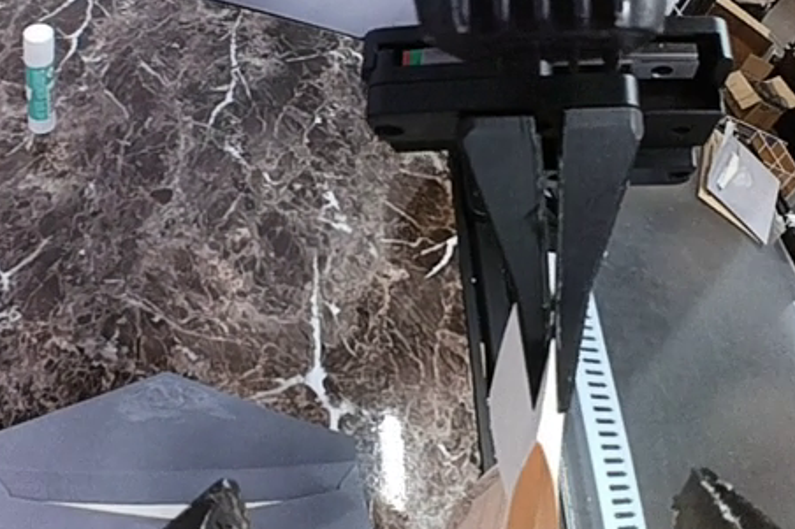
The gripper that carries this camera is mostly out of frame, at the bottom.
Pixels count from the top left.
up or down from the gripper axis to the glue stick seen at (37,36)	up
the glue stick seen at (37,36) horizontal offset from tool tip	left 0.29 m
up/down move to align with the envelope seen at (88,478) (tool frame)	down 0.16 m
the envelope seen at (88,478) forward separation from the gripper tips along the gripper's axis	0.11 m
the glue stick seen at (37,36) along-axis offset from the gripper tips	0.30 m
